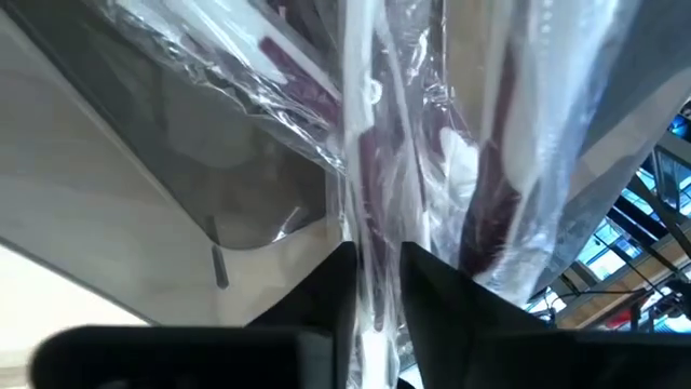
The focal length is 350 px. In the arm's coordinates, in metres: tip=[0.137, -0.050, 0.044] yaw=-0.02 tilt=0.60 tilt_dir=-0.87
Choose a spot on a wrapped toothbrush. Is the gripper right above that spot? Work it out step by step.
Wrapped toothbrush: pixel (362, 195)
Where the gripper would land: (376, 249)
Error right in the image ≈ 0.000 m
Error up in the image ≈ 0.014 m
Image right, in the arm's axes = (cos(yaw), sin(yaw)) = (cos(-0.02), sin(-0.02)) = (1.000, -0.020)
Image up, in the arm's axes = (-sin(yaw), cos(yaw)) = (0.020, 1.000)
Move = error right × image right + error up × image up = 0.000 × (1.000, -0.020) + 0.014 × (0.020, 1.000) = (0.000, 0.014) m
Target = tip + move = (0.137, -0.050) + (0.000, 0.014) = (0.137, -0.036) m
Distance to move = √(0.000² + 0.014²) = 0.014 m
Lined up (within 0.02 m)? 0.014 < 0.02, so yes
